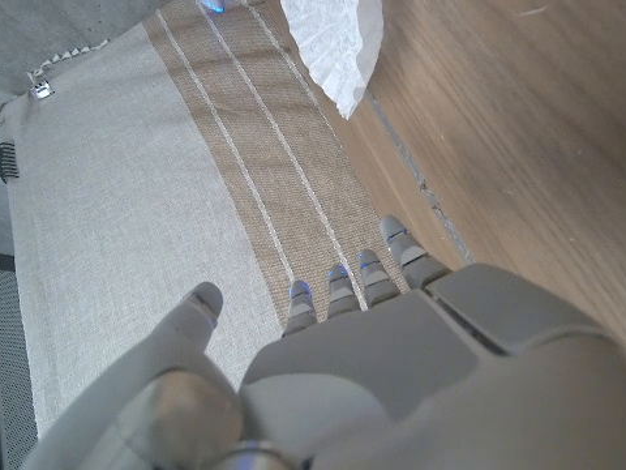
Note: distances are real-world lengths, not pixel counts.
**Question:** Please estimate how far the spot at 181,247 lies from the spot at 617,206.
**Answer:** Roughly 67.3 centimeters.

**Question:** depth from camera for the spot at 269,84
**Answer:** Roughly 71.1 centimeters.

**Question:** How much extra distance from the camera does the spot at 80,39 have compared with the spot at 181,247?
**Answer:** Roughly 20.4 centimeters.

